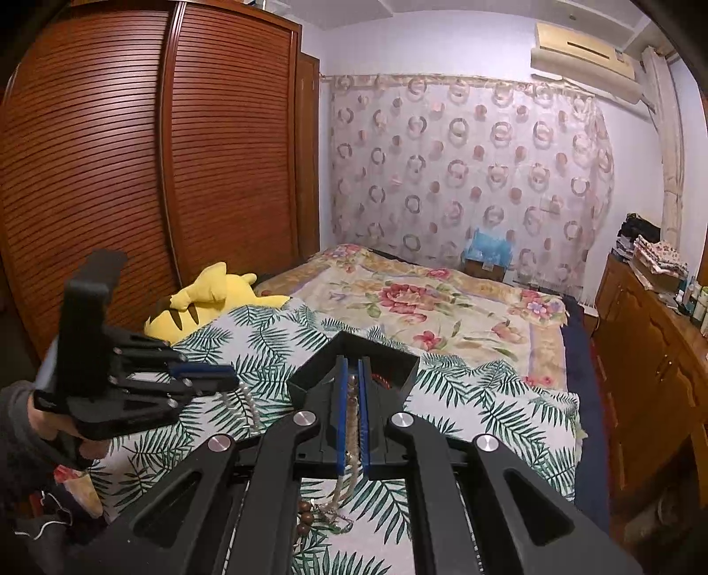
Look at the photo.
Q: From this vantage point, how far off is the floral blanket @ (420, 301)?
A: Close to 1.19 m.
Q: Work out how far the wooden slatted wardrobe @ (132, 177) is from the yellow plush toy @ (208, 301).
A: Roughly 0.56 m in a straight line.
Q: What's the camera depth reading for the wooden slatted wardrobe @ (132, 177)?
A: The wooden slatted wardrobe @ (132, 177) sits about 0.65 m away.
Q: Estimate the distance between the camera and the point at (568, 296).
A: It's 1.59 m away.
